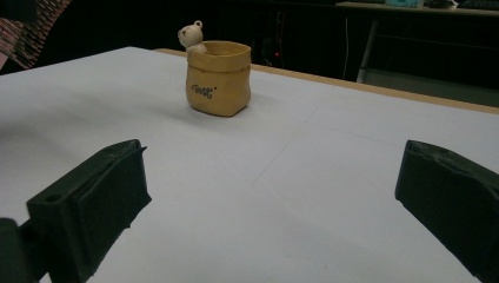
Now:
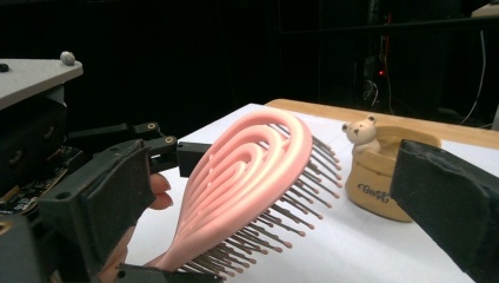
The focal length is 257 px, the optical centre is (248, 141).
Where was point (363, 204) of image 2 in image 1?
[197, 105]
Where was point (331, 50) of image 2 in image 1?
[229, 22]
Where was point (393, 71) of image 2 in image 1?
[286, 53]
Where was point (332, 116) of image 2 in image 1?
hidden
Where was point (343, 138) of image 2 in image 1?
hidden
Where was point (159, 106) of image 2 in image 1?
hidden
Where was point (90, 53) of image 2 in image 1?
out of view
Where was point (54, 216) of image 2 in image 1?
on the gripper
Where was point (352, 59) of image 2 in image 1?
[250, 35]
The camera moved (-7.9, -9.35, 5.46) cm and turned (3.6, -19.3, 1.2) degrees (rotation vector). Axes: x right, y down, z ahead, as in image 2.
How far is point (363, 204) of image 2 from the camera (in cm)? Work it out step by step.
Match in image 1: (197, 105)
Lens distortion: small
With the camera's turn undone = (197, 105) rotated by (-3.6, 19.3, -1.2) degrees = (284, 122)
Disparity in y = 122 - 204 = -82 px
Pixels from centre = 122 - 141 = -19 px
Depth = (focal length · move down - pixels from centre · move ahead) / disparity = (257 · (-9.35) - (-19) · 5.46) / (-82) = (-2402.95 - (-103.74)) / (-82) = -2299.21 / (-82) = 28.0 cm
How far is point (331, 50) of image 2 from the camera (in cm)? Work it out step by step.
Match in image 1: (229, 22)
Lens distortion: small
With the camera's turn undone = (229, 22) rotated by (-3.6, 19.3, -1.2) degrees = (314, 37)
Disparity in x = 314 - 331 = -17 px
Pixels from centre = 314 - 248 = 66 px
Depth = (focal length · move right - pixels from centre · move ahead) / disparity = (257 · (-7.9) - 66 · 5.46) / (-17) = (-2030.3 - 360.36) / (-17) = -2390.66 / (-17) = 140.6 cm
